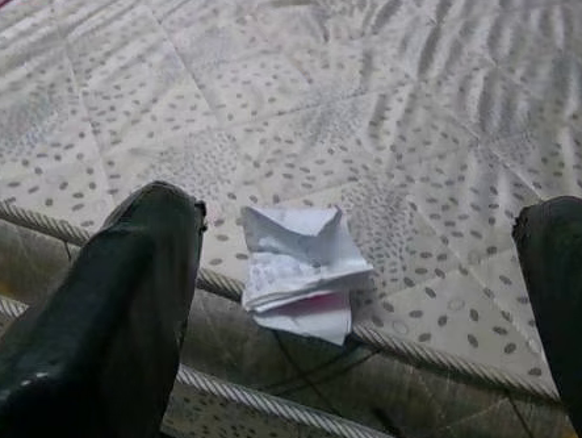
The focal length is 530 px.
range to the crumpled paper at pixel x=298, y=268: 32.4 centimeters
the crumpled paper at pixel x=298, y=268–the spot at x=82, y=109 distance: 25.5 centimeters
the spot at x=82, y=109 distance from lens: 45.6 centimeters
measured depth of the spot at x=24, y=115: 45.1 centimeters
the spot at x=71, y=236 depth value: 36.4 centimeters
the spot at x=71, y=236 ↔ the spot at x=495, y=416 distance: 28.5 centimeters
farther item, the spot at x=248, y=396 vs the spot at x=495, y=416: The spot at x=248, y=396
